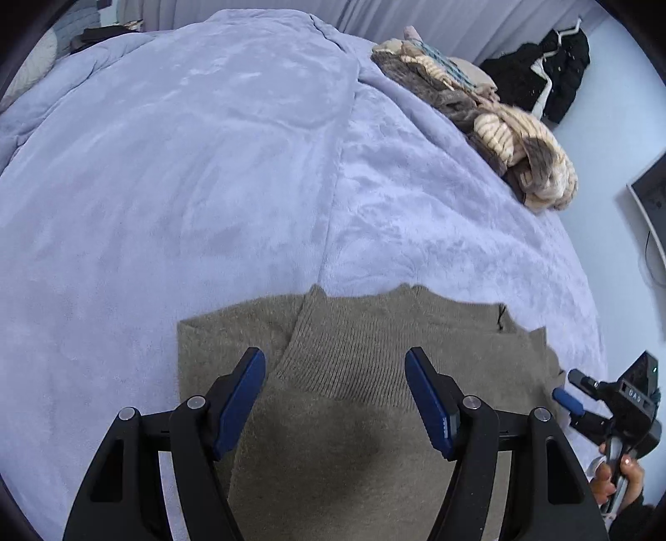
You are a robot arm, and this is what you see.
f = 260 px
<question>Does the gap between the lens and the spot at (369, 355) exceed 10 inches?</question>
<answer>No.</answer>
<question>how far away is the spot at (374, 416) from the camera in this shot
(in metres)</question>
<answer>Roughly 0.178 metres.</answer>
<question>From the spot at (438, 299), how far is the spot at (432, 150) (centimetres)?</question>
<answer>Roughly 24.6 centimetres.</answer>
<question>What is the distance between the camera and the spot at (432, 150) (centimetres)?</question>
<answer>Roughly 33.7 centimetres.</answer>
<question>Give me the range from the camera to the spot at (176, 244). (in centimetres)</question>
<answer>Roughly 18.1 centimetres.</answer>
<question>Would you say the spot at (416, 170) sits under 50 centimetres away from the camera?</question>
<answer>Yes.</answer>
